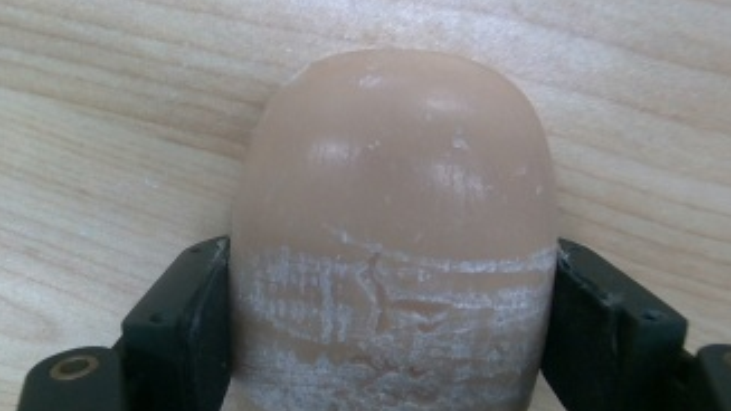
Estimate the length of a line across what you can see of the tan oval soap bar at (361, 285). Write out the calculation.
Physical size ≈ 4.7 cm
Edges: (233, 285), (551, 285)
Size in pixels = 551 − 233 = 318 px
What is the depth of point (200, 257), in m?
0.081
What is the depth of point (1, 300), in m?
0.105
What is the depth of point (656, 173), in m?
0.100
